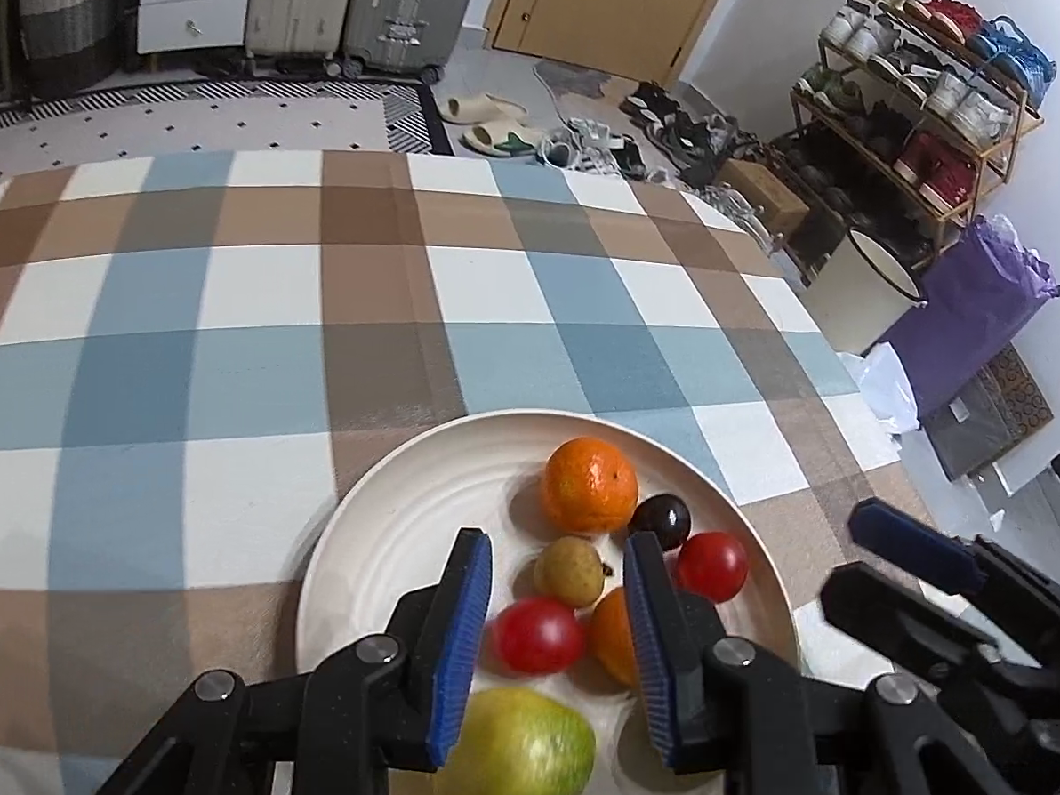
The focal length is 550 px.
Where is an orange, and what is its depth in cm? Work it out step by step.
Position in the image: (591, 484)
Endpoints: (542, 485), (638, 485)
Span in pixels = 638 - 542 = 96 px
Physical span ≈ 4.7 cm
Depth = focal length · physical span / span in pixels = 550 · 4.7 / 96 = 26.9 cm
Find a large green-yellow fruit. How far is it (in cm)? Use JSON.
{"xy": [522, 757], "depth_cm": 15.2}
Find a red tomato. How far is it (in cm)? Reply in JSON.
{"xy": [710, 560], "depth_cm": 24.8}
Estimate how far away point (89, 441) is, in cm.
20.3
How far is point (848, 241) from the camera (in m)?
1.342
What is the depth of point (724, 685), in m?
0.069
